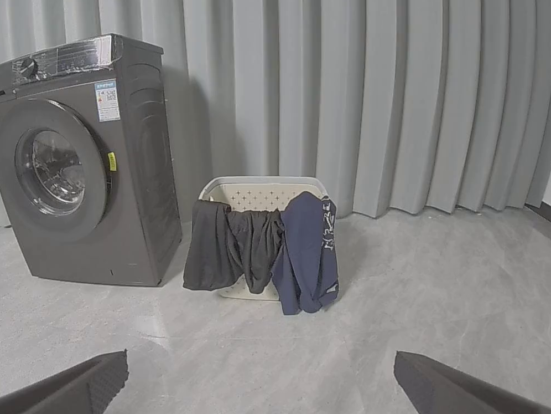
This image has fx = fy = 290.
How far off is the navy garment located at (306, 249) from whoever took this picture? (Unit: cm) 77.1 centimeters
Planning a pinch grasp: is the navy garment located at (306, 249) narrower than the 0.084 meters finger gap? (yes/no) no
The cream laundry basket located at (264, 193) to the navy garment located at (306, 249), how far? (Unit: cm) 32.4 centimeters
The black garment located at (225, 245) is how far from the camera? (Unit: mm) 797 millimeters
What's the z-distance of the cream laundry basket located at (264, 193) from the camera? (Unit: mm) 1027 millimeters
